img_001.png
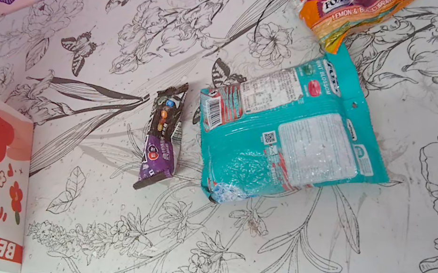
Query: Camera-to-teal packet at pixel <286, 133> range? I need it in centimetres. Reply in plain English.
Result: The distance between the camera and the teal packet at pixel <286, 133> comes out to 32.1 centimetres.
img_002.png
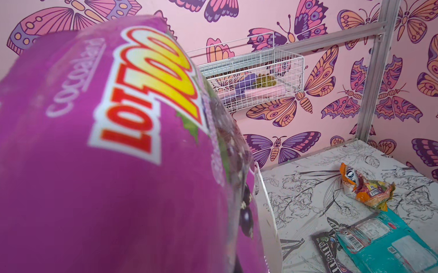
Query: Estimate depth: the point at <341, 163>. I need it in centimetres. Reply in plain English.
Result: The point at <341, 163> appears at a camera distance of 66.9 centimetres.
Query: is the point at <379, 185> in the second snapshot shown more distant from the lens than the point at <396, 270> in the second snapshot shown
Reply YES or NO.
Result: YES
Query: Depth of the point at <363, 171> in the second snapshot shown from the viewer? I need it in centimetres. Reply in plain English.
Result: The depth of the point at <363, 171> in the second snapshot shown is 66.8 centimetres.
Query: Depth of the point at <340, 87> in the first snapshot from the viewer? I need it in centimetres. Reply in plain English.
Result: The point at <340, 87> in the first snapshot appears at a camera distance of 34.0 centimetres.
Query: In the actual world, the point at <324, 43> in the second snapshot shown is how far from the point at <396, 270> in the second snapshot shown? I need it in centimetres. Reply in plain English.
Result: The estimated distance from the point at <396, 270> in the second snapshot shown to the point at <324, 43> in the second snapshot shown is 59.2 centimetres.
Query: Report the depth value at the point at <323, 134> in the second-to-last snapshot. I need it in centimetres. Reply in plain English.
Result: From the lens, the point at <323, 134> in the second-to-last snapshot is about 31.4 centimetres away.
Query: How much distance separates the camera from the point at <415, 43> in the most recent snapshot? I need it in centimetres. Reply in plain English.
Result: The camera depth at the point at <415, 43> in the most recent snapshot is 59.8 centimetres.
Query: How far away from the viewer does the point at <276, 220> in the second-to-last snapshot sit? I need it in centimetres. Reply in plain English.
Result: The point at <276, 220> in the second-to-last snapshot appears at a camera distance of 32.0 centimetres.
